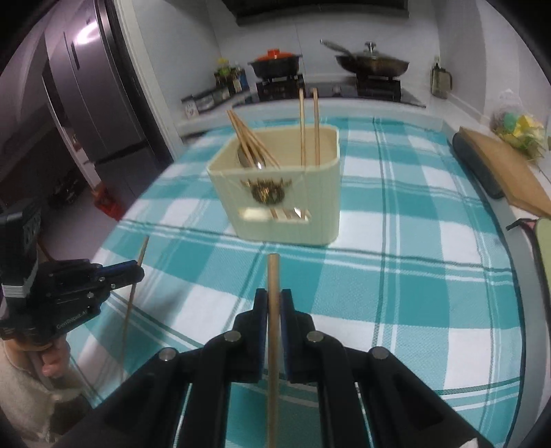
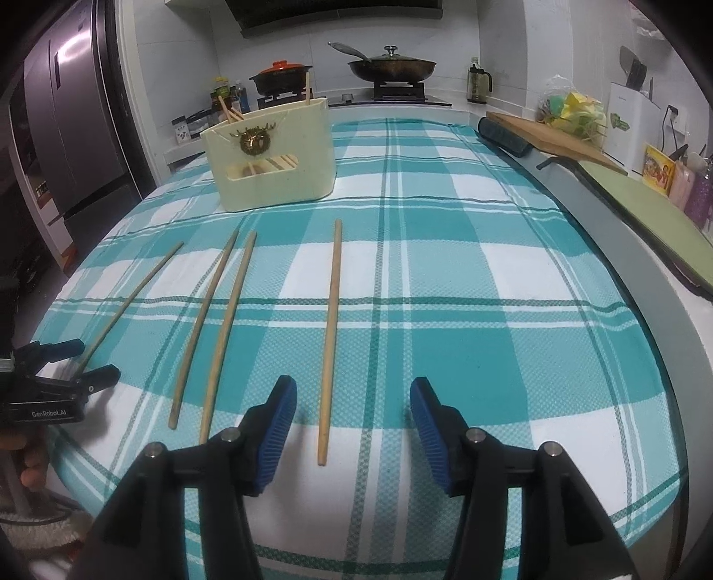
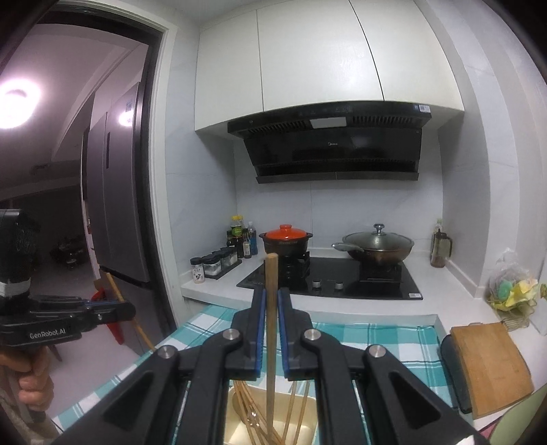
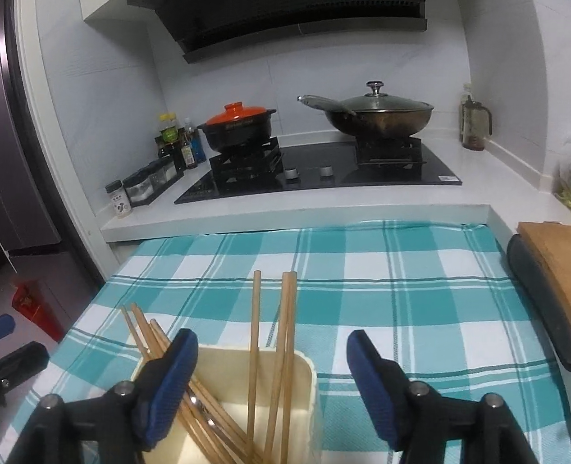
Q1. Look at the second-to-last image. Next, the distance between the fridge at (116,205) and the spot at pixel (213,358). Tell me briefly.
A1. Looks like 1.182 meters.

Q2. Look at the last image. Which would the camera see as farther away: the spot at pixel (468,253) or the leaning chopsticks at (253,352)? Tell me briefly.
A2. It would be the spot at pixel (468,253).

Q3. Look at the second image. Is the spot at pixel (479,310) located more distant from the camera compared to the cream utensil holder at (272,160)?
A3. No

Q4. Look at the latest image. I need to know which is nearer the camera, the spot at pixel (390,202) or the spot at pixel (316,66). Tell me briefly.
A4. The nearer one is the spot at pixel (390,202).

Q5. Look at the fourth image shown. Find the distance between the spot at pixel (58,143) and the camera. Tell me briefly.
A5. The spot at pixel (58,143) sits about 0.546 meters away.

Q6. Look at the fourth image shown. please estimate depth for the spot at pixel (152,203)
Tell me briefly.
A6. Somewhere near 0.791 meters.

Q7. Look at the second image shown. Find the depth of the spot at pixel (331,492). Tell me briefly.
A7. Around 0.115 meters.

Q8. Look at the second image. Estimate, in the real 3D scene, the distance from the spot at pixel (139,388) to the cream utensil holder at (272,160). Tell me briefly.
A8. Estimated: 0.282 meters.

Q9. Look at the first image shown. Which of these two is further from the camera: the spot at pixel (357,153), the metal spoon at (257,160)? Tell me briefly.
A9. The spot at pixel (357,153) is further away.

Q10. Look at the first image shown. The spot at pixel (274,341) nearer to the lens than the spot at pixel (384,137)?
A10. Yes

